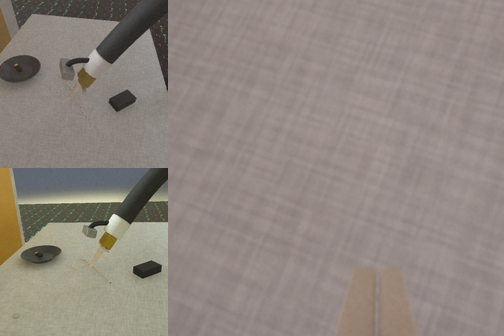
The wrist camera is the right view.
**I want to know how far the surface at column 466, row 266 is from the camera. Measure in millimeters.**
Estimated at 116 millimeters.

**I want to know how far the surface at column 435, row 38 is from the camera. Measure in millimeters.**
Estimated at 140 millimeters.

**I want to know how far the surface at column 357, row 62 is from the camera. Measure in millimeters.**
Estimated at 143 millimeters.

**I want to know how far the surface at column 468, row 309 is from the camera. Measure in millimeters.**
Estimated at 113 millimeters.

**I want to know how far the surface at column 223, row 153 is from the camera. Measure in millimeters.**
Estimated at 142 millimeters.

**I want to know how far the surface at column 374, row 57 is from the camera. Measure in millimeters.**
Estimated at 142 millimeters.

